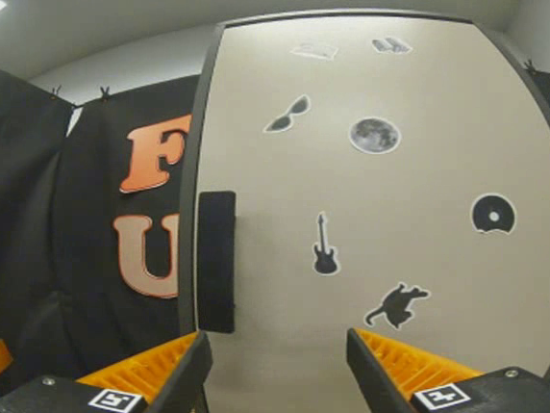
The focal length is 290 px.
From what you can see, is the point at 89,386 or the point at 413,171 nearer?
the point at 89,386

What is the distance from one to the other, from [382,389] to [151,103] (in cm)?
107.0

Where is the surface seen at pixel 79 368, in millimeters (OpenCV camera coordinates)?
(-646, 576, 619)

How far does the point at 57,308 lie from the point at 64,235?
0.893ft

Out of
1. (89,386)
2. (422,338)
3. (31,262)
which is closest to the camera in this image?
(89,386)

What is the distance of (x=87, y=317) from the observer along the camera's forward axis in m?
0.71

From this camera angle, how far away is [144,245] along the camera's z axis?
2.651 ft

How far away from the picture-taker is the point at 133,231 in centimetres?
81.6

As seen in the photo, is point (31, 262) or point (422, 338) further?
point (31, 262)

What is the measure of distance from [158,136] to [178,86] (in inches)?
9.44

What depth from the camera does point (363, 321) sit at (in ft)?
0.67

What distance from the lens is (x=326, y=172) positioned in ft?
0.78

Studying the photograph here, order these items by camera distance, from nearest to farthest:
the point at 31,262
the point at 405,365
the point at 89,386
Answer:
the point at 89,386
the point at 405,365
the point at 31,262

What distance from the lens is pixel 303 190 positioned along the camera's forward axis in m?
0.24

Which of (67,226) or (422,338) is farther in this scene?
(67,226)

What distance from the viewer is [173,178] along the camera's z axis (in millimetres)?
837

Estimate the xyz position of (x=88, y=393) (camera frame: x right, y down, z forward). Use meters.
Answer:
(-0.062, 0.068, 0.058)

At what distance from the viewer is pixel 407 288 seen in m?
0.20

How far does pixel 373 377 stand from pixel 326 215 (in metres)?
0.15

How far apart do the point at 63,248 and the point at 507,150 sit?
1.06 m

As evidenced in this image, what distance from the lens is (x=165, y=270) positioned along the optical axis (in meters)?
0.79

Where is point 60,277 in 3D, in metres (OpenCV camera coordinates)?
(-0.686, 0.236, 0.699)

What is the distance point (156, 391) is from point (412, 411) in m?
0.09
